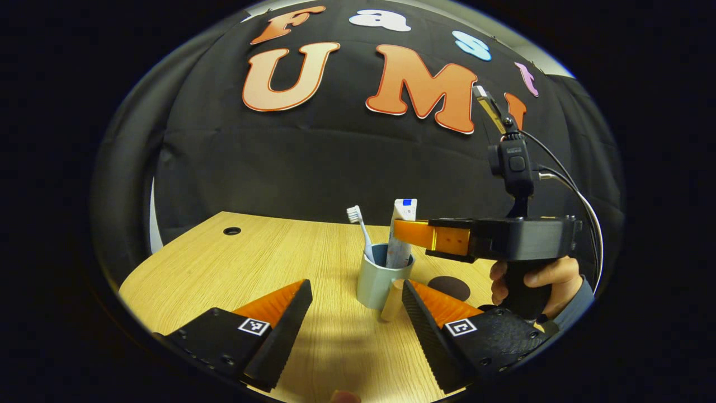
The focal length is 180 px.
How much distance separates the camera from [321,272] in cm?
35.1

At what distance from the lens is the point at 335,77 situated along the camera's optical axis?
15.95 inches

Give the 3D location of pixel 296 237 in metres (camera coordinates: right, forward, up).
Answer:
(-0.178, 0.494, -0.104)

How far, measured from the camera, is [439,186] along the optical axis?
581mm

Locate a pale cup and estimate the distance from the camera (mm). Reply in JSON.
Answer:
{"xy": [376, 285], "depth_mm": 242}

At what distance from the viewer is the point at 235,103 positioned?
0.404m

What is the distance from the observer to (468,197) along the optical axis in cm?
60.0

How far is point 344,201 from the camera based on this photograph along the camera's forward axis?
584 millimetres

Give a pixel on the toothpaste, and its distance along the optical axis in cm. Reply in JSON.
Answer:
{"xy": [398, 252], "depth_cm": 23.2}

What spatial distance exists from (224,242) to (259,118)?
43.8cm

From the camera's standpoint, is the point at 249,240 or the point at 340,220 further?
the point at 340,220

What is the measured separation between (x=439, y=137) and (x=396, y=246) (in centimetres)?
47.4

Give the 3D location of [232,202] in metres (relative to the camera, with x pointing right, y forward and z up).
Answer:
(-0.465, 0.554, 0.012)

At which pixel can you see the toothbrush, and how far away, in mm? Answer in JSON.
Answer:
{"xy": [368, 249], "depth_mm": 259}

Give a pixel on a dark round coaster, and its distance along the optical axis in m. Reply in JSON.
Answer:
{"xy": [450, 287], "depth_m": 0.314}

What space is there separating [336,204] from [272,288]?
37.2cm

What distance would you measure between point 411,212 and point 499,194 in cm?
58.0

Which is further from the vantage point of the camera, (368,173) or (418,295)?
(368,173)

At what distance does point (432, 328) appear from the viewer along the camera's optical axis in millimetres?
71

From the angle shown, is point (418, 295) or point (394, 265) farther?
point (394, 265)

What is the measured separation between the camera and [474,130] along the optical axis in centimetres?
49.7
